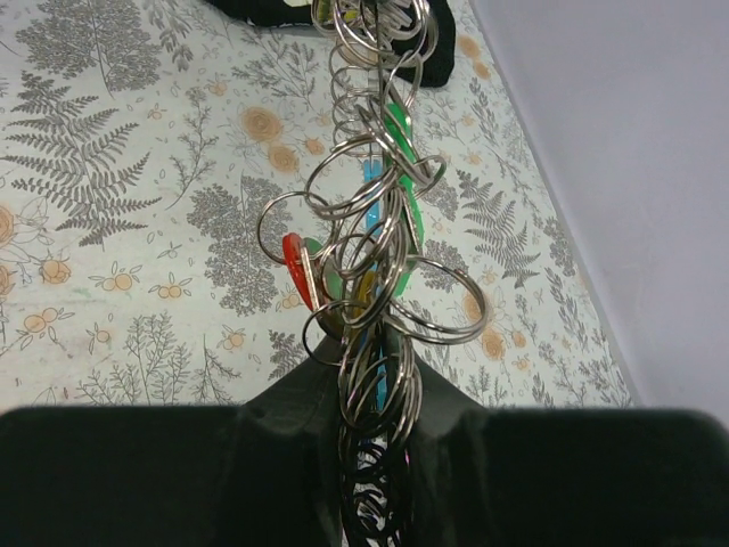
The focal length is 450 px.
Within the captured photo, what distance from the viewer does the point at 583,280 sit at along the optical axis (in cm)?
56.4

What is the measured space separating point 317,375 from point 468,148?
50.8 centimetres

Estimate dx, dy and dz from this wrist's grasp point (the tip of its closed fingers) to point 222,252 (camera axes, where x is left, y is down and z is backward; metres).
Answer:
(0.122, -0.041, -0.225)

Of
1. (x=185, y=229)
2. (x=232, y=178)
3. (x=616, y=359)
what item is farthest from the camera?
(x=616, y=359)

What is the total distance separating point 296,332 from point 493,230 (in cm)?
27.2

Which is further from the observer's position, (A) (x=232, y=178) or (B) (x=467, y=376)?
(B) (x=467, y=376)

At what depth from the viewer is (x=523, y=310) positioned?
19.69 inches

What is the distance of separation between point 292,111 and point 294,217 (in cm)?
12.1

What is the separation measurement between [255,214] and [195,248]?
6.2 centimetres

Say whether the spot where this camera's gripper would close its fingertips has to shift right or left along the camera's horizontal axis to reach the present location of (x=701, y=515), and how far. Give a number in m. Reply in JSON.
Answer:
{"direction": "right", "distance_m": 0.023}

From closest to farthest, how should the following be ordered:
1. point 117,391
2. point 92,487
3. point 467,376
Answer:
point 92,487
point 117,391
point 467,376

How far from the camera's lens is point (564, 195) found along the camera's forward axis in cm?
59.7

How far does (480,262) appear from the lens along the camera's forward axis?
0.496 metres

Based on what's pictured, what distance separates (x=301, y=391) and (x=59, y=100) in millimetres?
397

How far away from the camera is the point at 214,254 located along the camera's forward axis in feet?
1.218

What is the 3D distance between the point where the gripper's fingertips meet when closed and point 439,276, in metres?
0.324

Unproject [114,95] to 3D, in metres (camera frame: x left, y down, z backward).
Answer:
(0.219, -0.158, -0.380)

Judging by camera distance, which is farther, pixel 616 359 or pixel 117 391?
pixel 616 359

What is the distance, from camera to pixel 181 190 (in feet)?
1.236

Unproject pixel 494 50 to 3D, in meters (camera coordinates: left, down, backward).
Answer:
(-0.186, -0.335, -0.650)

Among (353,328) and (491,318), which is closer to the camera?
(353,328)

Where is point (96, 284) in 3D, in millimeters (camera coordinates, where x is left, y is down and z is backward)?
(200, 4, -325)

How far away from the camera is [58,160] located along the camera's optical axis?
0.343 metres

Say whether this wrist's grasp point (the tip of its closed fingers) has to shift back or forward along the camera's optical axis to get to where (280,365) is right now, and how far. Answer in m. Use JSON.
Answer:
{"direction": "forward", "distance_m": 0.215}

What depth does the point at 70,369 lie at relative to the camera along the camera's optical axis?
0.301 meters

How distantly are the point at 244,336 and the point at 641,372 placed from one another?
0.479 meters

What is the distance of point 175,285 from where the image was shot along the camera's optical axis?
0.349 metres
